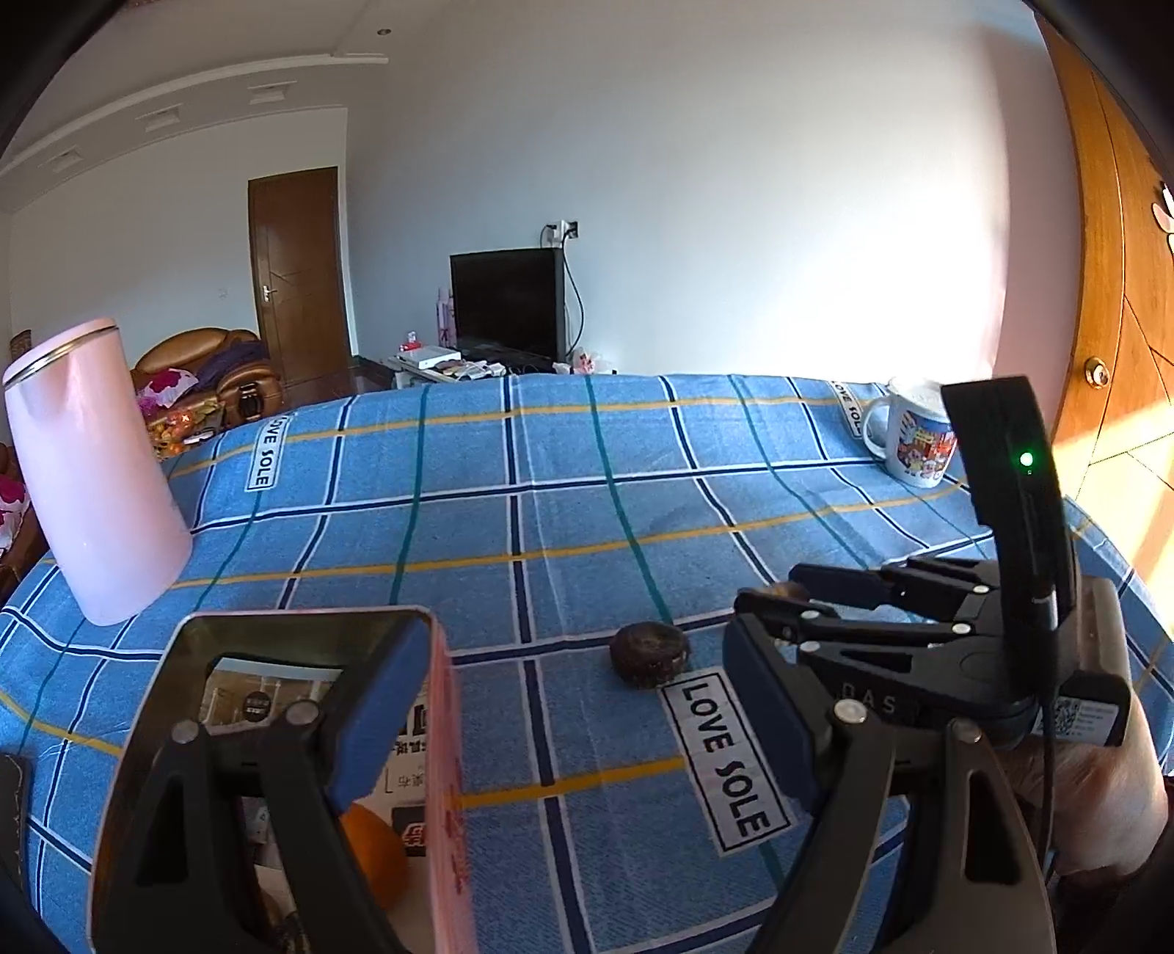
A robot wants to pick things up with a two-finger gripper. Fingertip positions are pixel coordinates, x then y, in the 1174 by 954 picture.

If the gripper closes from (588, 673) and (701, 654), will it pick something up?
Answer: Yes

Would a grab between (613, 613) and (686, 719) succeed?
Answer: Yes

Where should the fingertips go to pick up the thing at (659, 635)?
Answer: [[587, 652], [706, 671]]

